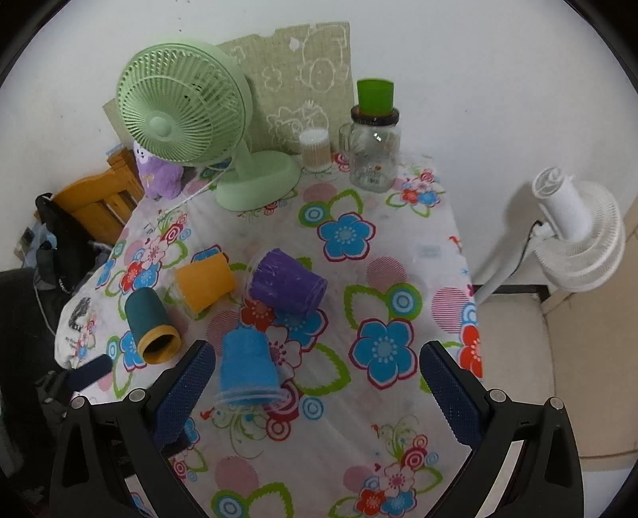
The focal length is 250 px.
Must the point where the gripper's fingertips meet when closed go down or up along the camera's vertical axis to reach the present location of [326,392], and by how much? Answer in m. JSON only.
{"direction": "down", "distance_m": 0.098}

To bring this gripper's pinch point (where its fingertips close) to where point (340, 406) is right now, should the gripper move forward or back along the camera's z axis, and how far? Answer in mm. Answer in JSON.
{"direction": "forward", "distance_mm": 113}

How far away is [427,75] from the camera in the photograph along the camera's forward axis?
0.307 metres

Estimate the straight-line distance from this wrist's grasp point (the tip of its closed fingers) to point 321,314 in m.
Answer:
0.174

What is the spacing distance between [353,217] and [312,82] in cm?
27.4

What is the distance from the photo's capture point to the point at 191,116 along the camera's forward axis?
0.715 ft

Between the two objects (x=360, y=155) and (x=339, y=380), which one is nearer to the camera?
(x=339, y=380)

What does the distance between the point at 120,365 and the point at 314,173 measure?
50.0 cm

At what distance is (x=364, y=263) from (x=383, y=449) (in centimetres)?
23.8

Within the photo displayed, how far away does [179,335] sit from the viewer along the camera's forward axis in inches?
12.12

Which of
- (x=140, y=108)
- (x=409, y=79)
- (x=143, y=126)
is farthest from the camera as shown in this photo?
(x=409, y=79)

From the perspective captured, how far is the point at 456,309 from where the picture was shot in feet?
0.920

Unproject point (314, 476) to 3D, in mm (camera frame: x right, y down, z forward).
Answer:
(-3, 225, 201)

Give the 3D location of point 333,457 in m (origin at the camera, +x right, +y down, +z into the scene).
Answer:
(0.017, 0.201, 0.211)

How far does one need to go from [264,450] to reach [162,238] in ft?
1.390

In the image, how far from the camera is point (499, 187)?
19.11 inches

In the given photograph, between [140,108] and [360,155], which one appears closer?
[140,108]

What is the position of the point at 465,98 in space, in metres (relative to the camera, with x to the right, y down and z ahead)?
(0.289, -0.340, 0.325)

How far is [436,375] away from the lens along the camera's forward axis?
0.295 ft

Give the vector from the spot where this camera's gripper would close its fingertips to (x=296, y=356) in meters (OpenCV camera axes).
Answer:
(-0.027, 0.063, 0.149)

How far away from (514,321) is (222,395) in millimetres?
1285

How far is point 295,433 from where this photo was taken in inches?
9.08

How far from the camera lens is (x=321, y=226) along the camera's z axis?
376 millimetres

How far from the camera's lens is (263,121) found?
1.426 ft

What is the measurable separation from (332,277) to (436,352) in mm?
235

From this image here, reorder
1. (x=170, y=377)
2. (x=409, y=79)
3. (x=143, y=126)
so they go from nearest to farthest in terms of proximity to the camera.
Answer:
(x=170, y=377) < (x=143, y=126) < (x=409, y=79)

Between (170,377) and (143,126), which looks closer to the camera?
(170,377)
